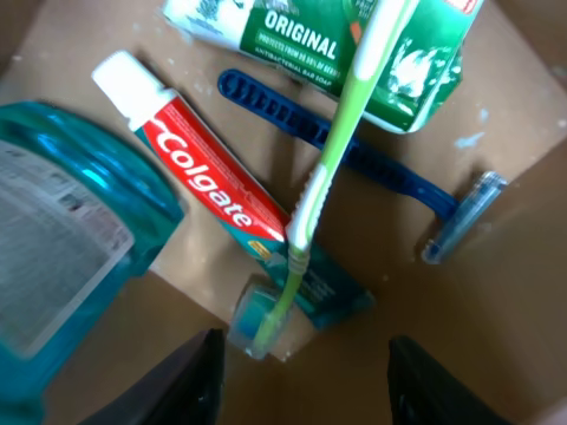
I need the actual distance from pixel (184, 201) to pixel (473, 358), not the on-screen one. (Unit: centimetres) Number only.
12.8

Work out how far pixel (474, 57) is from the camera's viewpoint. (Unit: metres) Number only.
0.140

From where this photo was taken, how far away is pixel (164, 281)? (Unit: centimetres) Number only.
19.2

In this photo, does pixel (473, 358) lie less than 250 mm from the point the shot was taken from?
Yes

